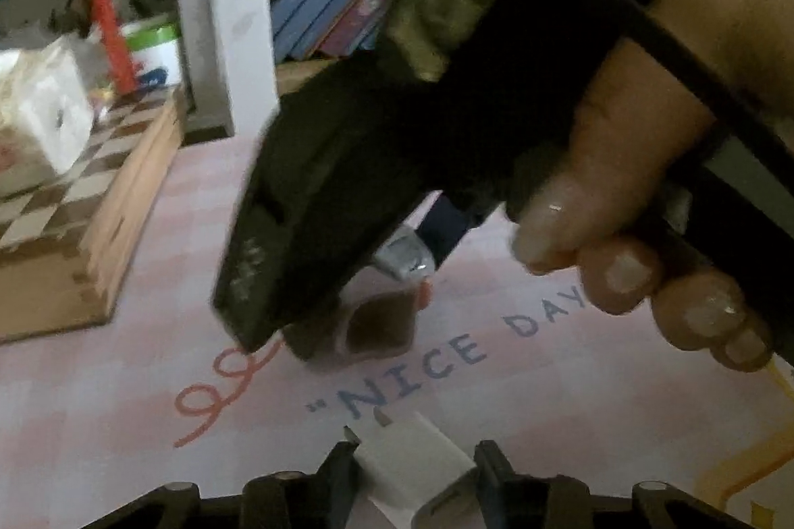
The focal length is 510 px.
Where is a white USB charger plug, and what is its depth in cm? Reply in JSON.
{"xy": [418, 474], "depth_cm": 12.8}
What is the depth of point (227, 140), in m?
0.388
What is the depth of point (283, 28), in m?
0.415
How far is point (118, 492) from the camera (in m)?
0.155
